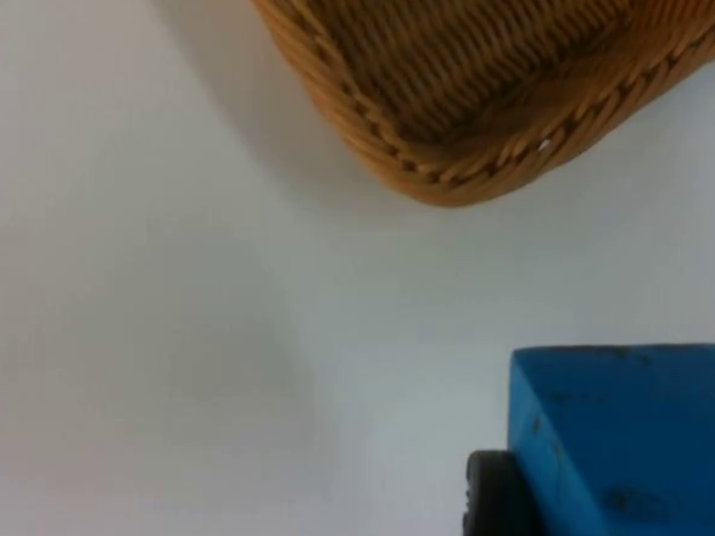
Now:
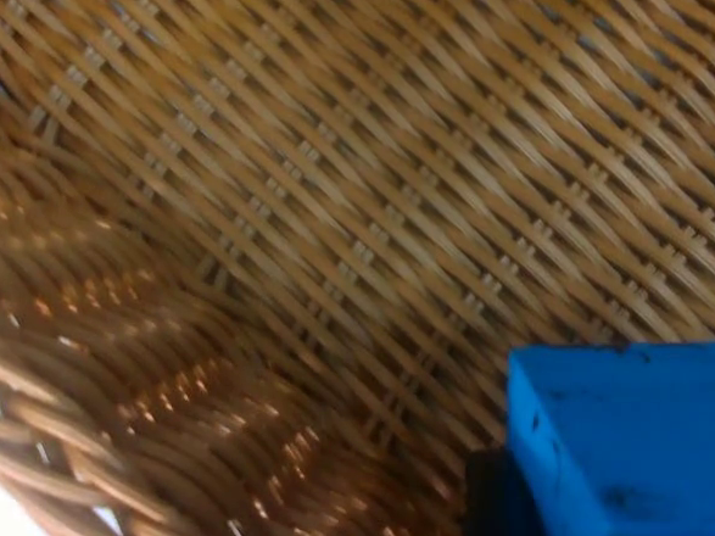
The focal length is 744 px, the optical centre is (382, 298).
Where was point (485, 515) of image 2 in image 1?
on the gripper
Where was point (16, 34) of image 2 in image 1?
out of view
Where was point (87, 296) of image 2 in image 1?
out of view
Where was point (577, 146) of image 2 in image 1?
out of view
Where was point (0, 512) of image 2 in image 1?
out of view
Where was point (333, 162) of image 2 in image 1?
out of view
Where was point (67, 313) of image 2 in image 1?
out of view
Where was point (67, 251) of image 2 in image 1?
out of view
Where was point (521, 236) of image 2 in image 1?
out of view
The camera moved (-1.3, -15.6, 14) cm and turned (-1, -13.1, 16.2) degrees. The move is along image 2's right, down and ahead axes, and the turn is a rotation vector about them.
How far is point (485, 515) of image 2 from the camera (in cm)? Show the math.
In image 1: it moves with the camera, so can't triangulate
Depth ≈ 9.2 cm
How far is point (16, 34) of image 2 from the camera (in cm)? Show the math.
In image 1: out of view, so can't triangulate
Depth ≈ 16.5 cm
